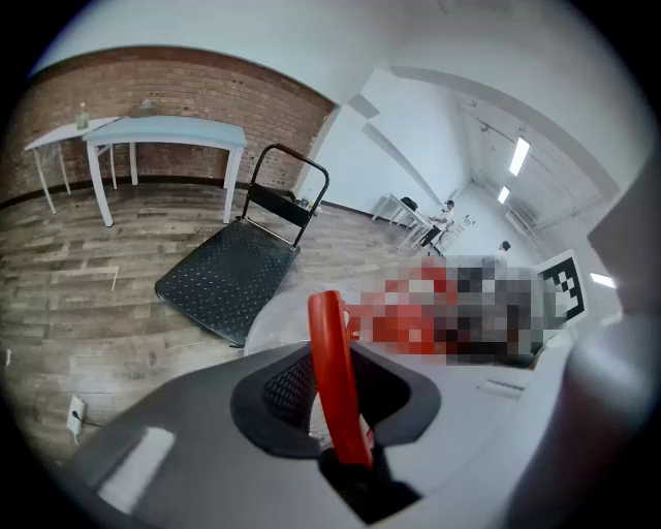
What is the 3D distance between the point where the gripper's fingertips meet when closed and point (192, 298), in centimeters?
88.1

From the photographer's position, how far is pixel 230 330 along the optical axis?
25.59 inches

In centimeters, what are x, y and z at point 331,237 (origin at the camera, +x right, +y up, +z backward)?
(0.9, 34.7, -201.5)

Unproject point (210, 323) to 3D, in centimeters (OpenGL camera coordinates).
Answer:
(-57.5, -29.0, -61.0)

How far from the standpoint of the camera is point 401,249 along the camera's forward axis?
125.10 inches

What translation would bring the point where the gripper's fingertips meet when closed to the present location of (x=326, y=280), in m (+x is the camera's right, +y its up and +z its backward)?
(-0.040, -0.106, -1.345)

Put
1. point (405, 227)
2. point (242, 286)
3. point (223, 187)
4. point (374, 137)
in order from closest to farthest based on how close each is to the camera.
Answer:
1. point (242, 286)
2. point (223, 187)
3. point (374, 137)
4. point (405, 227)

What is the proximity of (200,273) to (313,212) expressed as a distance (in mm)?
793

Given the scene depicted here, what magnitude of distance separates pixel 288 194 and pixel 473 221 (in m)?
6.375

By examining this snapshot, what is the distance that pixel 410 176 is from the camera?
117.63 inches

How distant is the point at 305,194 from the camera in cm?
197.9

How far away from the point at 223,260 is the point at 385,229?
11.119ft

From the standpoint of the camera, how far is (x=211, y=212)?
1.247 m

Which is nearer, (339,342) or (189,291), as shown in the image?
(339,342)

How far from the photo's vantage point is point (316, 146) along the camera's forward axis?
1.678 metres

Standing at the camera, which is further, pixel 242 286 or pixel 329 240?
pixel 329 240

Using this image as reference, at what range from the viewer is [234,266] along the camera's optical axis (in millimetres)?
874

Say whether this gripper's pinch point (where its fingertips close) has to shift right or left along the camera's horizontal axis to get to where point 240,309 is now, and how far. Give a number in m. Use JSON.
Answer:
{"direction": "left", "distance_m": 0.482}

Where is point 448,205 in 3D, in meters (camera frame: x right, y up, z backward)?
(3.231, 1.600, -3.507)

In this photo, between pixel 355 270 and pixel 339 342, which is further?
pixel 355 270

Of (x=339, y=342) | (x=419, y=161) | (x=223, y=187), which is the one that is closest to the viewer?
(x=339, y=342)

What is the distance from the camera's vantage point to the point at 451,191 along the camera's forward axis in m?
4.315

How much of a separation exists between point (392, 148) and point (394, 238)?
6.201 feet

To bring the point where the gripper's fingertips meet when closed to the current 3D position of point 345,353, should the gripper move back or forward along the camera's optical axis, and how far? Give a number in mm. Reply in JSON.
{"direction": "back", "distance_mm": 32}

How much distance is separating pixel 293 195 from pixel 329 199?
0.717 meters

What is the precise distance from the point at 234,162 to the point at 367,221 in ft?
8.867

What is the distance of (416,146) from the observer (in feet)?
7.461
